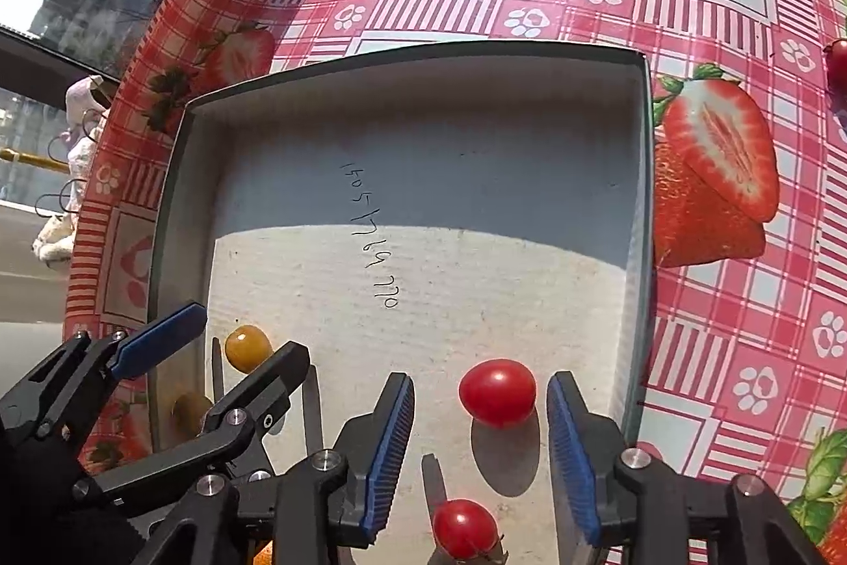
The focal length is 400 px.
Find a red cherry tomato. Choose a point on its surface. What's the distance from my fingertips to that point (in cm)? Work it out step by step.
Where the fingertips would meet: at (482, 393), depth ~ 12.9 cm
Red cherry tomato: at (496, 389), depth ~ 12.1 cm
Forward = object depth - fingertip depth = 12.1 - 12.9 = -0.8 cm
Right of the fingertips ~ 0.5 cm
Down from the fingertips ~ -0.4 cm
Total distance = sqrt(forward**2 + right**2 + down**2) = sqrt((-0.8)**2 + 0.5**2 + (-0.4)**2) = 1.0 cm
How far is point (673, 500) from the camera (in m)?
0.061
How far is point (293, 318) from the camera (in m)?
0.159
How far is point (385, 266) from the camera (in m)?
0.150
